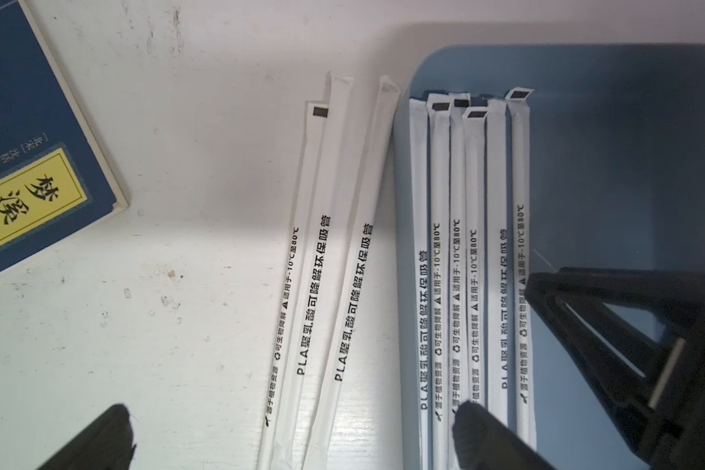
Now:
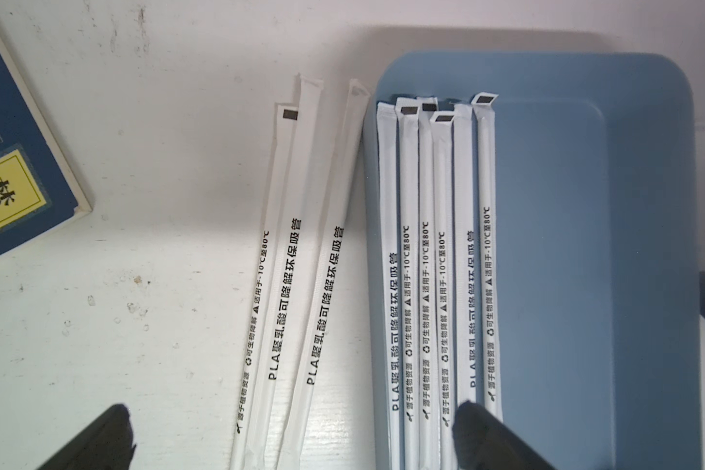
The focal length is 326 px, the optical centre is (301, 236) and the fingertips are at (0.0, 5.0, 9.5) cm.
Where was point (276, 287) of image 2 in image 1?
[305, 283]
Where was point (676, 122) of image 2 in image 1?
out of view
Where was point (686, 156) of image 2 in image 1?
out of view
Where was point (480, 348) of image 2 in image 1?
[512, 348]
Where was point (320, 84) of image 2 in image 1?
[350, 81]
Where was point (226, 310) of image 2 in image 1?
[256, 305]
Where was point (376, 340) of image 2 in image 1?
[405, 338]
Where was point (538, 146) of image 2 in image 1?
[575, 141]
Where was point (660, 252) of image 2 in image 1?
out of view
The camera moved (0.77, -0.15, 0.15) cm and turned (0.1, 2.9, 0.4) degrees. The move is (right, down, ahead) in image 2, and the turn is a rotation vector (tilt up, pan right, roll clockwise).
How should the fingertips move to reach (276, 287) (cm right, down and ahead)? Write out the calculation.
In image 1: (305, 283)
Lens distortion: small
Without the rotation = (305, 283) rotated by (-0.1, -2.9, -0.4) degrees = (289, 284)
Parallax in x = 289 − 276 = 13 px
Pixels from centre = 289 − 301 = -12 px
Depth = (focal length × move right − pixels from centre × move ahead) / parallax = (326 × 0.77 − (-12) × 0.15) / 13 = (251.02 − (-1.8)) / 13 = 252.82 / 13 = 19.4 cm
Right of the camera ≈ -1.5 cm
Down from the camera ≈ 2.8 cm
From the fingertips = (right, down, depth) − fingertips = (-1.5, 2.8, 19.4) − (0.0, 5.0, 9.5) = (-1.5, -2.2, 9.9) cm
Would closing now pinch that exact spot? no
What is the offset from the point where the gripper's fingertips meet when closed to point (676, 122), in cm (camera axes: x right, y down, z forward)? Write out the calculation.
In image 1: out of view, so can't triangulate
Depth ≈ 18.8 cm
Right of the camera ≈ 21.7 cm
Down from the camera ≈ -6.2 cm
From the fingertips = (right, down, depth) − fingertips = (21.7, -6.2, 18.8) − (0.0, 5.0, 9.5) = (21.7, -11.2, 9.3) cm
Would closing now pinch that exact spot? no
